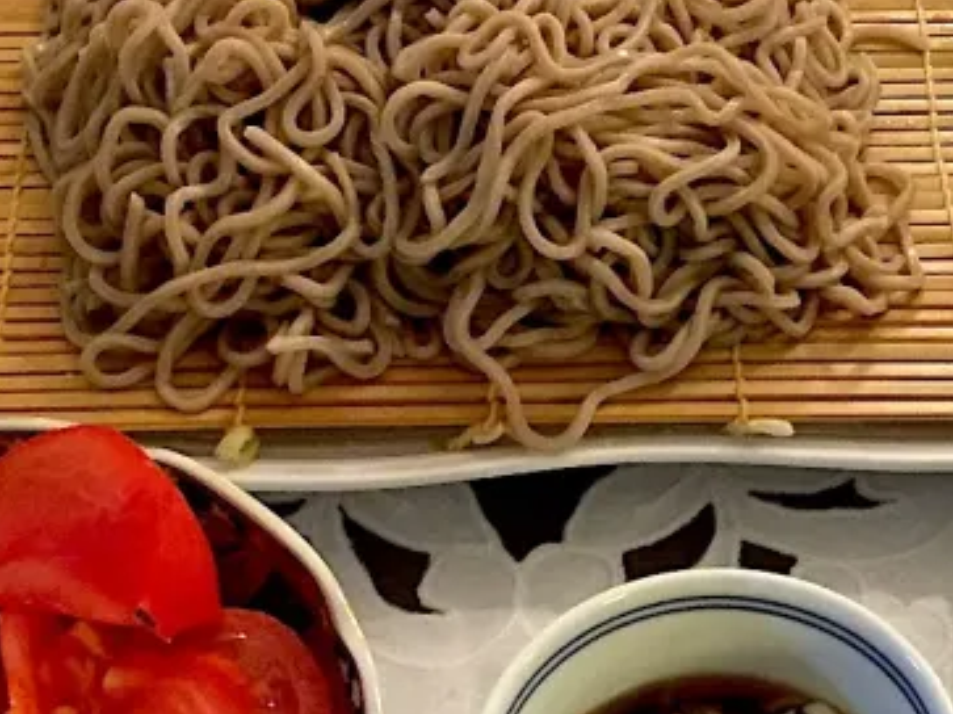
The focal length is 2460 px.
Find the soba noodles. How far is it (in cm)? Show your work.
Pixel: (452, 87)
Edges: (27, 87), (870, 87)
Apparent span = 870 - 27 = 843 px
Real span ≈ 16.4 cm
Distance from the camera = focal length * real span / apparent span = 2460 * 16.4 / 843 = 47.9 cm
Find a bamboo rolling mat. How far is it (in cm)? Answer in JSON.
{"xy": [809, 389], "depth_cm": 46.6}
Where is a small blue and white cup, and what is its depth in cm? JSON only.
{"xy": [715, 644], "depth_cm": 39.0}
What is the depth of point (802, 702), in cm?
39.3
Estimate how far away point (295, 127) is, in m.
0.472
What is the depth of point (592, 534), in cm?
46.4
